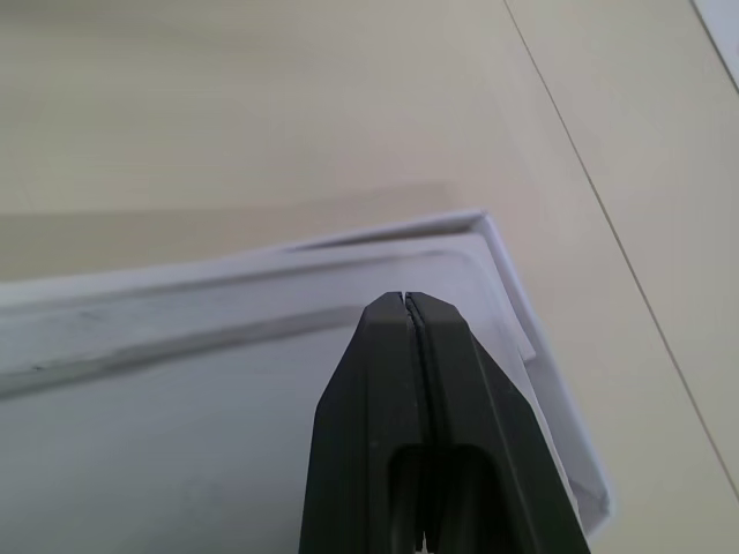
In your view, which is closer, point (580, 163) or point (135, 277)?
point (135, 277)

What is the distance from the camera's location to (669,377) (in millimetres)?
195

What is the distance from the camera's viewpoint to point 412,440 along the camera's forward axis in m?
0.06

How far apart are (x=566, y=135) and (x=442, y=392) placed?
19.4 centimetres

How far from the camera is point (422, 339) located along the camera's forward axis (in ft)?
0.24

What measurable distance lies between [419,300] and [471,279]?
0.143ft

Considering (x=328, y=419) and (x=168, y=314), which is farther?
(x=168, y=314)

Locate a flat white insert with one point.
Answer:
(173, 439)

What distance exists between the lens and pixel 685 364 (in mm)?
201

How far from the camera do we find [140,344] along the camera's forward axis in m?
0.09

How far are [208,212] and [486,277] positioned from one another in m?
0.08

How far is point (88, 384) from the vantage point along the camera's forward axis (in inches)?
3.29

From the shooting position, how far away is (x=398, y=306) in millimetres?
85

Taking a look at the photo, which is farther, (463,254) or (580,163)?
(580,163)

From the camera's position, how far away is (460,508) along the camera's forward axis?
6.0 centimetres

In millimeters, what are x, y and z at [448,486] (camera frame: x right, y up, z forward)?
(11, -28, 60)

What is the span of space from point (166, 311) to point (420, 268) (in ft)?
0.20

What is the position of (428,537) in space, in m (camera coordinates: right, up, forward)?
(0.009, -0.038, 0.065)
